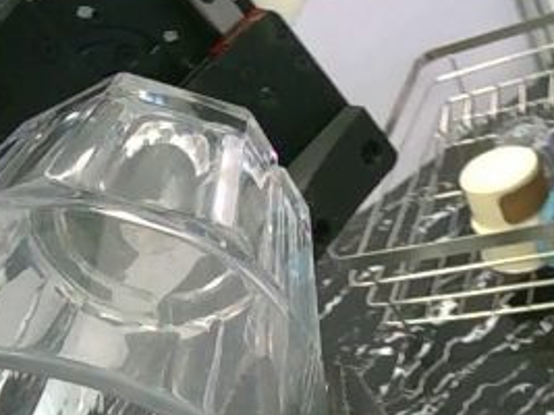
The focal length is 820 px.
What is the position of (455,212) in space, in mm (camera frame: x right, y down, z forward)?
(188, 6, 852)

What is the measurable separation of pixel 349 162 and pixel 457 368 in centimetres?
45.8

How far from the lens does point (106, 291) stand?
0.095 metres

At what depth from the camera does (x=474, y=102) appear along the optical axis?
40.51 inches

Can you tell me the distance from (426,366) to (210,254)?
0.594 metres

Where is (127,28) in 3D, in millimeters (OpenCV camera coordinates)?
(-41, -49, 232)

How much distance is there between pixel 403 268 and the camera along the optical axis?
0.805m

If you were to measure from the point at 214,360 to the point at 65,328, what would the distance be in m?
0.017

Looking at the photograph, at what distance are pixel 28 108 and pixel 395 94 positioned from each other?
0.828m

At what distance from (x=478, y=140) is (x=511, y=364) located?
0.389 metres

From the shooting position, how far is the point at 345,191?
0.235 m

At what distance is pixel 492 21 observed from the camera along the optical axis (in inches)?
41.42

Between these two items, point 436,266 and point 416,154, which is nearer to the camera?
point 436,266

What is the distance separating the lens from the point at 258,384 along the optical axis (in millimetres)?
97

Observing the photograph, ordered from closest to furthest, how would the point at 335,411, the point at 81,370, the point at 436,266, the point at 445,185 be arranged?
the point at 81,370, the point at 335,411, the point at 436,266, the point at 445,185

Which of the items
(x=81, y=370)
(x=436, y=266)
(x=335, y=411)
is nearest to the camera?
(x=81, y=370)

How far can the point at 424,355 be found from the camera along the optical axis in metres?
0.685

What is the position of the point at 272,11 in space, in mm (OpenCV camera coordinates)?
(-1, -56, 240)

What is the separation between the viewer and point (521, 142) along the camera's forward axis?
0.714m

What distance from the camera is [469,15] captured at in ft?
3.392

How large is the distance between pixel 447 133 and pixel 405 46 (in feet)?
0.385
